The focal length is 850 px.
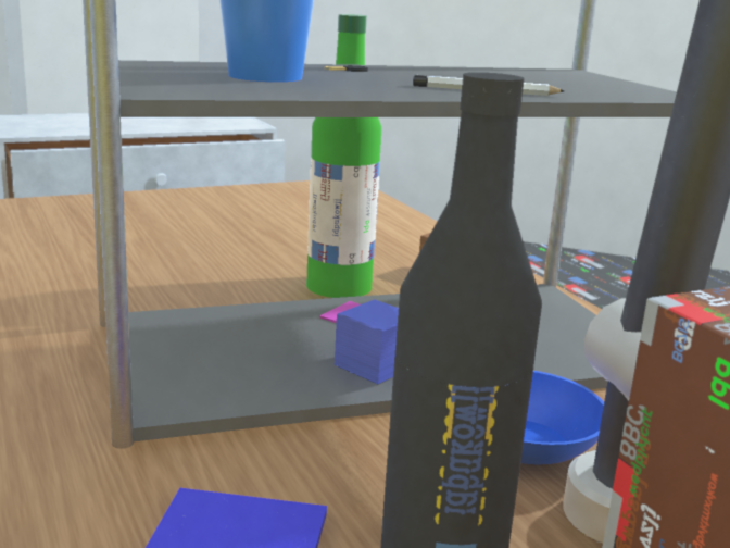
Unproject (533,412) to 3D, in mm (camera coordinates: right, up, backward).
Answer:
(140, -115, -707)

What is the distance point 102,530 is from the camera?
54.5cm

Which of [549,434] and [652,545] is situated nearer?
[652,545]

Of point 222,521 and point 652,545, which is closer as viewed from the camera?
point 652,545

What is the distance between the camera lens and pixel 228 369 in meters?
0.744

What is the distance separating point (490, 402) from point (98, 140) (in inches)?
12.20

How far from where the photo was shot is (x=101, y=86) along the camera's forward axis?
545 mm

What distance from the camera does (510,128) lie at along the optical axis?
41.6cm

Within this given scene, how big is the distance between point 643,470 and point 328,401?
0.346m

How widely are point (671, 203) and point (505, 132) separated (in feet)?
0.464

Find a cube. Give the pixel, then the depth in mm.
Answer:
(367, 340), 727 mm

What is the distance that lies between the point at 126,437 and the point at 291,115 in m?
0.268

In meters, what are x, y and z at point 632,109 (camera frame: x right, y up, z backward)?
(0.215, 0.132, -0.686)

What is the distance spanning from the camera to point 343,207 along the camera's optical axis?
91.4 cm

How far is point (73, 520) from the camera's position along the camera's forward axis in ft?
1.812

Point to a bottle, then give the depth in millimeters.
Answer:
(465, 346), 426 millimeters

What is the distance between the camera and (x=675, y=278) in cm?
50.7

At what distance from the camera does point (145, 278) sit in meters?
0.972
